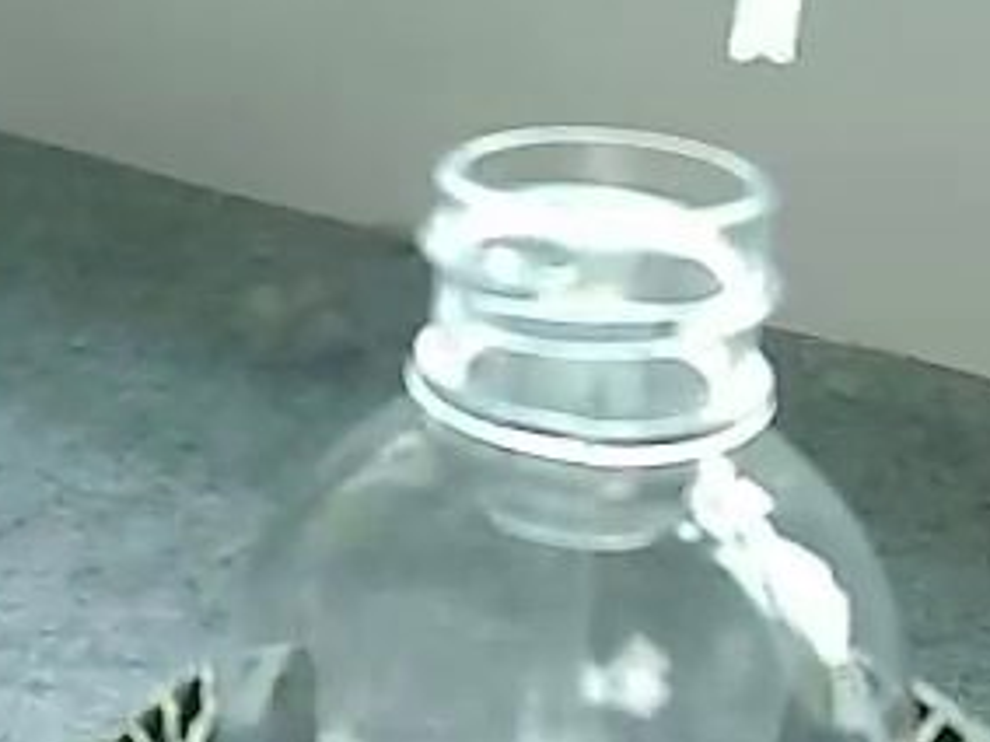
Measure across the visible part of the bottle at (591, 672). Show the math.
Actual size ≈ 4.7 cm
Edges: (218, 672), (900, 672)
Apparent size = 900 - 218 = 682 px
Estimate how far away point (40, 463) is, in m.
0.401
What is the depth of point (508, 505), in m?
0.098
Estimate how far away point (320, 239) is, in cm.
53.4
